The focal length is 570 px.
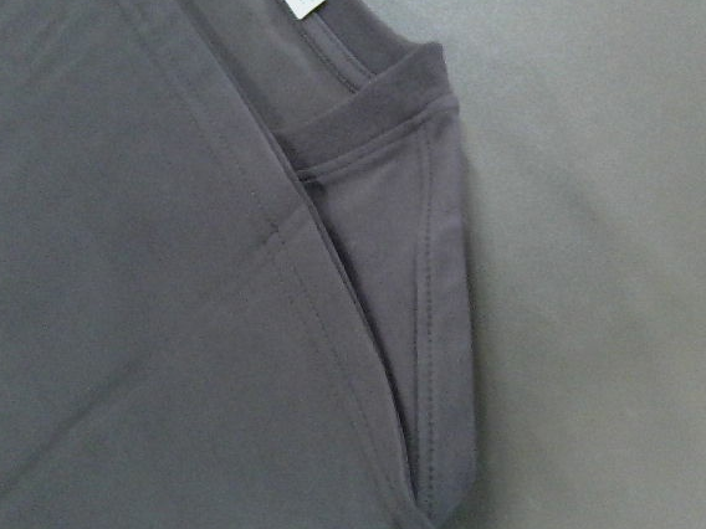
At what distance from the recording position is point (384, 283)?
0.193m

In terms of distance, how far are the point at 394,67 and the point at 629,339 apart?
0.119 metres

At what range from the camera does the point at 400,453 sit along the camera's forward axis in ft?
0.573

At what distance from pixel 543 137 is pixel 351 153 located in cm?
6.5

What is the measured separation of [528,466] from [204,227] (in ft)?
0.465

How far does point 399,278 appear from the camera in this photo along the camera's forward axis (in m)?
0.190

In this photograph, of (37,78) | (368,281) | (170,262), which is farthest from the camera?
(37,78)

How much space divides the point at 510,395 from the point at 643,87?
110mm

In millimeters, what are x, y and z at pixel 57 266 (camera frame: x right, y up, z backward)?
(-121, -1, -239)

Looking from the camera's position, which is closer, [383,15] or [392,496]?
[392,496]

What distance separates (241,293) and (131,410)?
6.4cm

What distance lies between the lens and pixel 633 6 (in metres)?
0.186

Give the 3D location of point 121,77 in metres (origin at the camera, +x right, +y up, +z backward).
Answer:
(-0.094, 0.076, -0.234)

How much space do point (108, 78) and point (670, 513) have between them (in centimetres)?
25.8

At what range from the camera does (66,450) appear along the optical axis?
228mm

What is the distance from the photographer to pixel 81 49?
24.2 centimetres

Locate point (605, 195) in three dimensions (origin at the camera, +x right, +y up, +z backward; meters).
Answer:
(0.082, 0.022, -0.185)

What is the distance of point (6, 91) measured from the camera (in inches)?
9.91

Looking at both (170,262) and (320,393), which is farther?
(170,262)

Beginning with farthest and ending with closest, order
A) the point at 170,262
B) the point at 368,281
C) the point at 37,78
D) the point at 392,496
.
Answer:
the point at 37,78 > the point at 170,262 > the point at 368,281 > the point at 392,496

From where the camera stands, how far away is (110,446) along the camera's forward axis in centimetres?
22.2

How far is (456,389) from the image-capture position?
0.572ft

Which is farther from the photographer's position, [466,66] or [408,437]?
[466,66]
